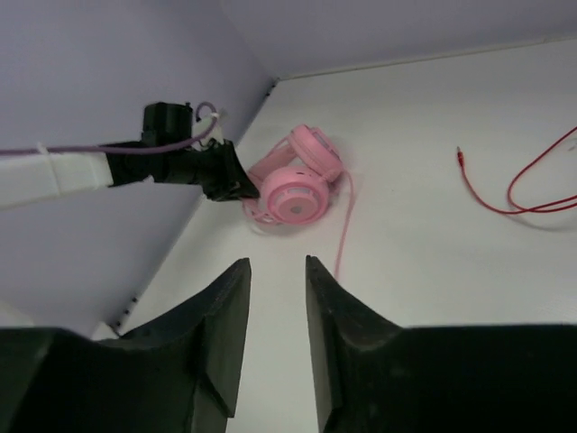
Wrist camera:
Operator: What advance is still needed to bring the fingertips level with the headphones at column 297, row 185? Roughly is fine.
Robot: roughly 29 centimeters
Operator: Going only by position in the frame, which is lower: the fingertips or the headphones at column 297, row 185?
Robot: the fingertips
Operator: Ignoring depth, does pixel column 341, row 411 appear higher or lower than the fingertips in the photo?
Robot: lower
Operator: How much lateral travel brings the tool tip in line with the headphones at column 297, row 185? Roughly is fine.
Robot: right by 2 centimeters
